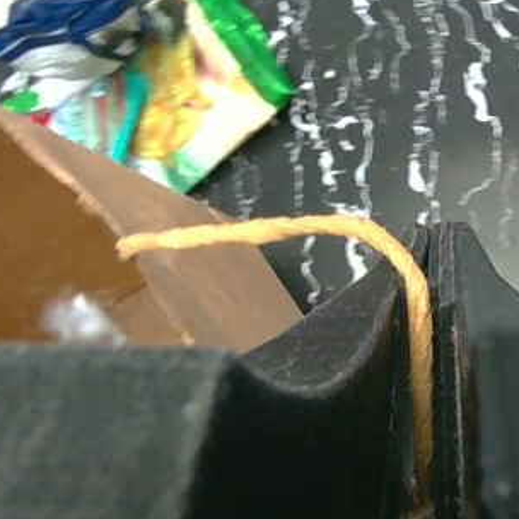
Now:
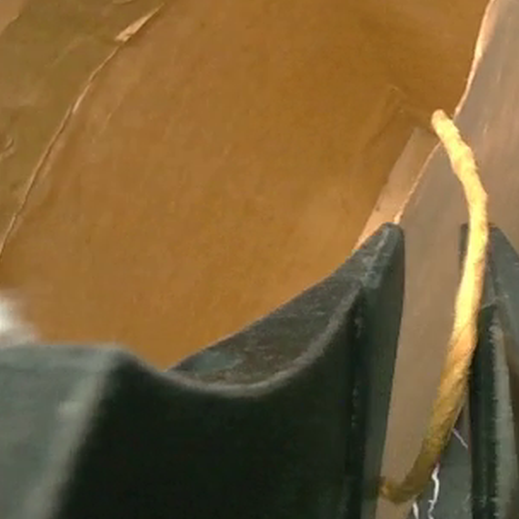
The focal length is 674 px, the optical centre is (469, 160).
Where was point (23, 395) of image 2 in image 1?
on the gripper
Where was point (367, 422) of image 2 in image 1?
on the gripper
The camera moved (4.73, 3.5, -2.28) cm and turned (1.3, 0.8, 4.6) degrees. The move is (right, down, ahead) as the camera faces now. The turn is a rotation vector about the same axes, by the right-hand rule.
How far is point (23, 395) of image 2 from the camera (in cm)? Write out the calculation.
Same point in image 1: it moves with the camera, so can't triangulate
Depth ≈ 3.2 cm
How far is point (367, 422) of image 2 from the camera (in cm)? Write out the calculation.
Same point in image 1: it moves with the camera, so can't triangulate
Depth ≈ 8.9 cm
